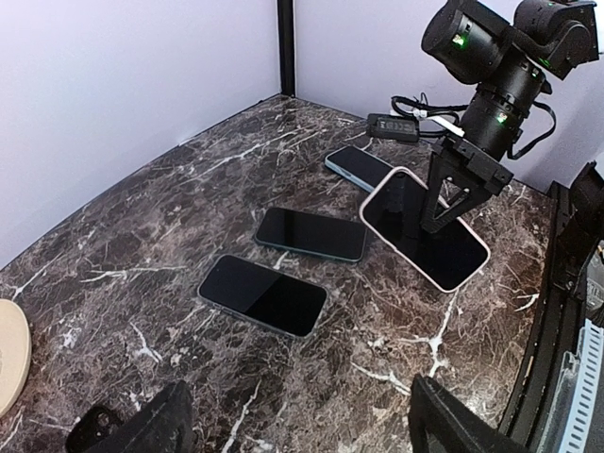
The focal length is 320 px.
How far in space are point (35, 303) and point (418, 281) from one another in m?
0.546

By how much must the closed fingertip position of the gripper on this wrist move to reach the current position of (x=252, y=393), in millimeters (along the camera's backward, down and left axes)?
(-206, 114, 45)

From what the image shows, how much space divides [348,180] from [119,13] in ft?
1.683

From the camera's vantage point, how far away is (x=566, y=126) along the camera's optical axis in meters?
0.466

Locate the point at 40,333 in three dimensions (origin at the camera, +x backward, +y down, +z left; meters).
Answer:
(-0.333, 0.145, 0.349)

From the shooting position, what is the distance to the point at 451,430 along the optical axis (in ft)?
0.204

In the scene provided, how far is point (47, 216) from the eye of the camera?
0.484 meters

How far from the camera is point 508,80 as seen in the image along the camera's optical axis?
22.9 centimetres

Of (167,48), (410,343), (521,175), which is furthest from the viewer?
(521,175)

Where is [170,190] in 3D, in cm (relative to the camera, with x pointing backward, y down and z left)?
(-53.6, -6.6, 21.7)

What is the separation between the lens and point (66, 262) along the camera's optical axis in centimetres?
42.3

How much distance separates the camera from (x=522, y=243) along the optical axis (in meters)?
0.420

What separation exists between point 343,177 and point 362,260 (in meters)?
0.178

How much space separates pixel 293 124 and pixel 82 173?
1.482ft

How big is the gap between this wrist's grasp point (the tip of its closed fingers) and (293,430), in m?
0.227

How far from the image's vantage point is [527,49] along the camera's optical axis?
20.3 centimetres

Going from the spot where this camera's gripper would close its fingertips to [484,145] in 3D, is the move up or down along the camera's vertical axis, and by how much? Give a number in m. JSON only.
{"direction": "up", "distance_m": 0.130}

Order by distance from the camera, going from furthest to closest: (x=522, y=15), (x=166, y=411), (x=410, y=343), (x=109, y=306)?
(x=109, y=306) → (x=410, y=343) → (x=522, y=15) → (x=166, y=411)

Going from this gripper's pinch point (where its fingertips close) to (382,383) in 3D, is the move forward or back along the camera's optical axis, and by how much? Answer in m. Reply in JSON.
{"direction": "forward", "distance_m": 0.208}

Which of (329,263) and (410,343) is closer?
(410,343)

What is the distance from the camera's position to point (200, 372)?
1.030 feet

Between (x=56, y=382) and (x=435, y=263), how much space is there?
46.8cm

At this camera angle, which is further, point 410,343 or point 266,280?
point 266,280

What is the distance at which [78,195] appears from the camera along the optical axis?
1.728 ft

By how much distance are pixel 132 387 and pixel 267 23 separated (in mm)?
815

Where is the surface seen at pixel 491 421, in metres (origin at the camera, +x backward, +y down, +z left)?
(-0.253, 0.202, -0.206)

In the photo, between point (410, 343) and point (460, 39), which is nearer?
point (460, 39)
